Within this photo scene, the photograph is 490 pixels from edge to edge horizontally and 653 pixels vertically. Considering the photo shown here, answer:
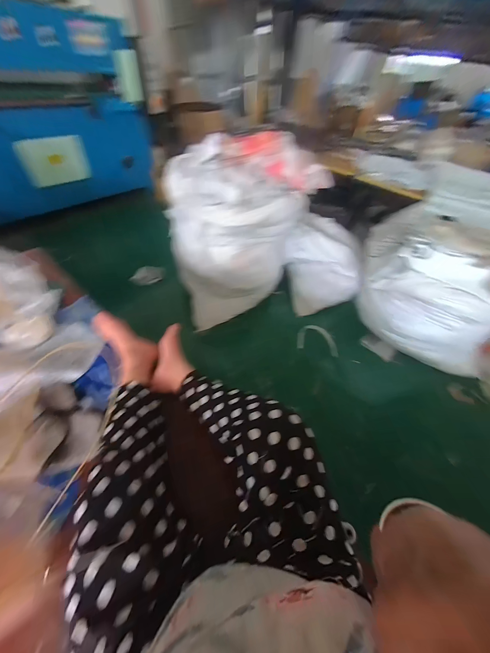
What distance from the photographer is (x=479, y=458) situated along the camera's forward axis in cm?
146.8

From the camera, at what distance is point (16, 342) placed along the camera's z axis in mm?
694

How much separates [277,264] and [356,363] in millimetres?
978

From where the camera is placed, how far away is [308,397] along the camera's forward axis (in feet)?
6.051

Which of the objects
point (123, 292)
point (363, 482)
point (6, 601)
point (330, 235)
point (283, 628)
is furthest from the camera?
point (123, 292)

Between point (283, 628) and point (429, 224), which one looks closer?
point (283, 628)

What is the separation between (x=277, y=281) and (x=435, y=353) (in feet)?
3.869

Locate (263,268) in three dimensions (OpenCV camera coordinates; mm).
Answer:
(133, -425, 1713)

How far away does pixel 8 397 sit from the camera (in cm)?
55.8

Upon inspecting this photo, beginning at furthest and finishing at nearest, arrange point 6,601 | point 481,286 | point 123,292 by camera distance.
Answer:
point 123,292
point 481,286
point 6,601

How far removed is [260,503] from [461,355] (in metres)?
1.714

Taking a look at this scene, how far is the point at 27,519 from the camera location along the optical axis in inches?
18.43

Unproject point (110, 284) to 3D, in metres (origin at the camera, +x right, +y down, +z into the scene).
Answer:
(-1.155, -0.359, 2.000)

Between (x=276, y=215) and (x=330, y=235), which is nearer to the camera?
(x=276, y=215)

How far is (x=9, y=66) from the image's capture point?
1.634m

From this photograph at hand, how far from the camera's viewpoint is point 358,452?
1553mm

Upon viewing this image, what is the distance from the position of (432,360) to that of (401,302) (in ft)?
1.607

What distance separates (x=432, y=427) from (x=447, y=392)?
257mm

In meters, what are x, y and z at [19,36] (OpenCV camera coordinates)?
(-1.545, -1.983, 1.595)

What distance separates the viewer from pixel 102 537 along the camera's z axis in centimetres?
34.7

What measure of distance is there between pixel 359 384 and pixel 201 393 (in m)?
1.636

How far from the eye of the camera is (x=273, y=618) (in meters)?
0.209

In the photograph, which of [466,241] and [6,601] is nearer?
[6,601]
